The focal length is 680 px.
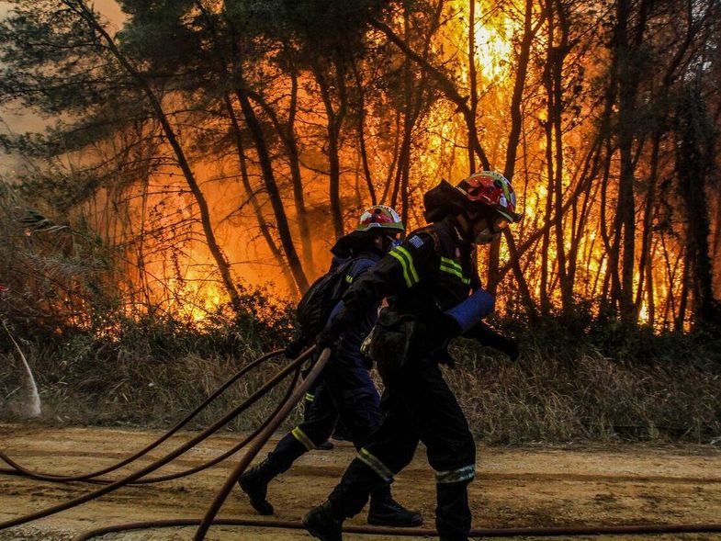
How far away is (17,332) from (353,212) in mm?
6566

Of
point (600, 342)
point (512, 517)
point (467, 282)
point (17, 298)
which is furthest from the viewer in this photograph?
point (17, 298)

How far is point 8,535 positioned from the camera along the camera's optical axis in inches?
171

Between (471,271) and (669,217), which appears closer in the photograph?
(471,271)

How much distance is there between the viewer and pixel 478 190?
3.81 m

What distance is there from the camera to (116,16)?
12812 millimetres

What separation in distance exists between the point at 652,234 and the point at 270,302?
663 cm

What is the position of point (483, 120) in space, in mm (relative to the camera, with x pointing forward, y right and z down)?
(12492, 2247, -2733)

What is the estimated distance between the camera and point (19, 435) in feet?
23.9

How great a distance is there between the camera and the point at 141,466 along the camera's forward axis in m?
6.05

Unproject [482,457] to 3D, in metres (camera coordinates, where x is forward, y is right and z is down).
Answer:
(5.97, 1.07, 1.64)

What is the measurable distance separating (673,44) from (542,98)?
208cm

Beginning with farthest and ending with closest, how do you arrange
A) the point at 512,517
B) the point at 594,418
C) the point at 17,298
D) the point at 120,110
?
1. the point at 120,110
2. the point at 17,298
3. the point at 594,418
4. the point at 512,517

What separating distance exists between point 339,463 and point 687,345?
5.23 metres

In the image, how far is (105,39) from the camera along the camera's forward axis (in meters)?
12.6

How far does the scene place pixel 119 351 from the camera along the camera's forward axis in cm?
934

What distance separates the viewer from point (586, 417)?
7031 mm

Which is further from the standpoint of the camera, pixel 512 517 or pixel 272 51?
pixel 272 51

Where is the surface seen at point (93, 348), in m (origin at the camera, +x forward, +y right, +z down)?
(9.56, -3.73, 1.09)

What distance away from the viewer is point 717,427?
21.7 feet

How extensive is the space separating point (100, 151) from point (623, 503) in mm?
11622

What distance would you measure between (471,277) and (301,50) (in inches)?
338

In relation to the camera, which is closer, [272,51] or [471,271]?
[471,271]
